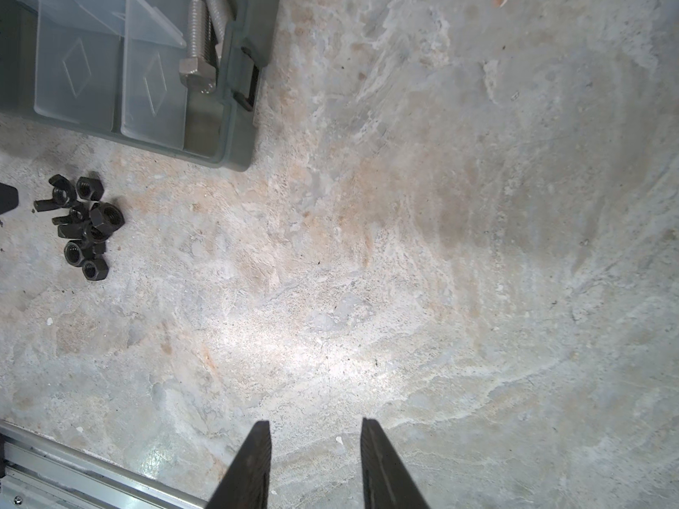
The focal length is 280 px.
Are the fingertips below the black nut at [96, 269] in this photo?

Yes.

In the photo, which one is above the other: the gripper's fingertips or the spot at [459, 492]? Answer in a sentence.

The gripper's fingertips appear above the spot at [459, 492] in the photo.

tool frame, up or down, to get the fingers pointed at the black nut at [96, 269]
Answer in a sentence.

To aim directly at the black nut at [96, 269], the end effector must shift, in its own frame, down.

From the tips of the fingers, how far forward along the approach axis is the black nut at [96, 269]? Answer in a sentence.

The along-axis distance from the fingertips to the black nut at [96, 269] works out to 6.8 inches.

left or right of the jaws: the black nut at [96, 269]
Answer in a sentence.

Measured against the claw, the black nut at [96, 269] lies left.

